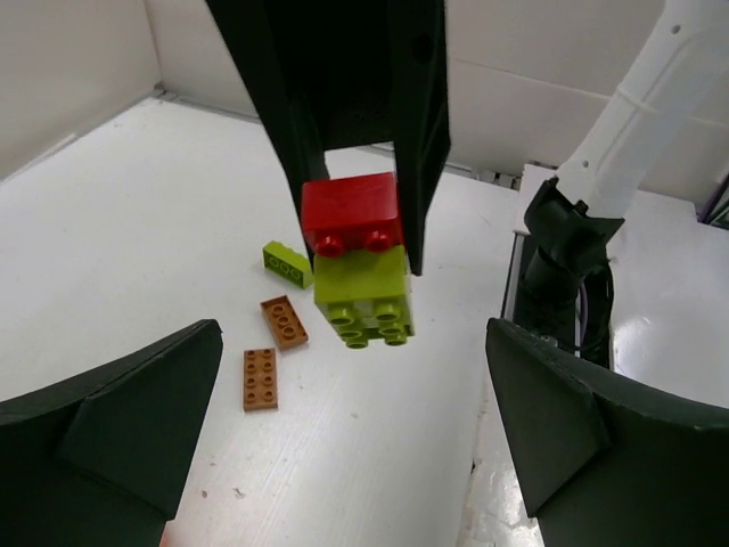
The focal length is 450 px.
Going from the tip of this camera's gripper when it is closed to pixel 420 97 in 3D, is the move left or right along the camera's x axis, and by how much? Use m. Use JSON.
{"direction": "right", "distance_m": 0.024}

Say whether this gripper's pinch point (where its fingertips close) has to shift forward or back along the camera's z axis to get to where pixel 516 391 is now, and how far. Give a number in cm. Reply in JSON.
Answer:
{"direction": "back", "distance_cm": 2.9}

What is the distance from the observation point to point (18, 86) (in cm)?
62.8

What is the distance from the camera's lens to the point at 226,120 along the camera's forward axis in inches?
30.88

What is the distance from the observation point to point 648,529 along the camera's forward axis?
68 millimetres

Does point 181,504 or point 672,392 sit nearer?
point 181,504

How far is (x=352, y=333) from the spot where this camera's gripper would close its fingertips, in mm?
21

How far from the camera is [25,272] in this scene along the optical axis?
509mm

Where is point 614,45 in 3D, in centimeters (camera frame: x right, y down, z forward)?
(34.6, -32.9, 61.8)

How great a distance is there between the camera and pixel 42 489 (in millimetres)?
70

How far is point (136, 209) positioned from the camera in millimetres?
601

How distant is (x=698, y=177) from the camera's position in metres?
0.688

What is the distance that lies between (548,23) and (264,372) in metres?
0.604

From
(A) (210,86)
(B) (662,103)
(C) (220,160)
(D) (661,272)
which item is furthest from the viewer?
(A) (210,86)

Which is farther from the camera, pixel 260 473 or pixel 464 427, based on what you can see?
pixel 464 427

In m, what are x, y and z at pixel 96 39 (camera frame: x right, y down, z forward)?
(-0.446, -0.395, 0.724)

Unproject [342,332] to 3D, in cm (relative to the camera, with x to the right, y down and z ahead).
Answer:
(-0.9, 1.9, 16.6)

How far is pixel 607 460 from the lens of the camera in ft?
0.246

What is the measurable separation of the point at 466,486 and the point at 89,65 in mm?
832

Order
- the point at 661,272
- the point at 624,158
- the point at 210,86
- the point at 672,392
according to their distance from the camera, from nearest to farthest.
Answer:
the point at 624,158, the point at 672,392, the point at 661,272, the point at 210,86

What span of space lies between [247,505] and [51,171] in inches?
22.55

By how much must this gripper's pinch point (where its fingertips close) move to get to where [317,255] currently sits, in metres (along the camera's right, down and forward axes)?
(-0.012, -0.025, 0.004)

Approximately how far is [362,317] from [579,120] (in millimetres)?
685

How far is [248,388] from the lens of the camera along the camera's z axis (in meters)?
0.425

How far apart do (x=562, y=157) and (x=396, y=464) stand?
0.587 m

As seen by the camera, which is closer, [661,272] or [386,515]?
[386,515]

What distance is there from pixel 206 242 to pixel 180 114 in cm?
35.2
